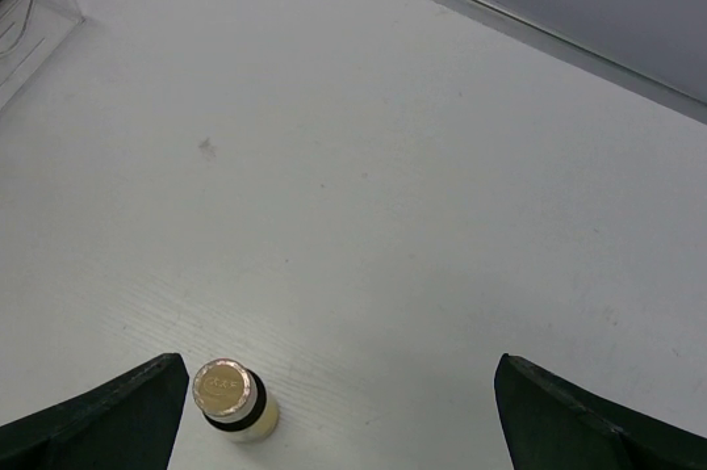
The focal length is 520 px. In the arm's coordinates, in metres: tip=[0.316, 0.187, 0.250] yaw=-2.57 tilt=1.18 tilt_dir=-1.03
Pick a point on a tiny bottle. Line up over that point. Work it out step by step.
Tiny bottle: at (231, 398)
Where the gripper would land: (315, 428)
Offset right in the image ≈ -0.042 m
Offset up in the image ≈ 0.002 m
Image right, in the arm's axes = (cos(yaw), sin(yaw)) = (cos(-2.57), sin(-2.57)) = (-0.841, -0.541)
Image up, in the arm's axes = (-sin(yaw), cos(yaw)) = (0.541, -0.841)
Move = offset right × image right + offset up × image up = -0.042 × (-0.841, -0.541) + 0.002 × (0.541, -0.841) = (0.036, 0.021) m
Goal = tip + move = (0.316, 0.187) + (0.036, 0.021) = (0.352, 0.208) m
Distance to move = √(0.036² + 0.021²) = 0.042 m
Lined up to begin with (within 0.02 m)? 0.042 ≥ 0.02, so no
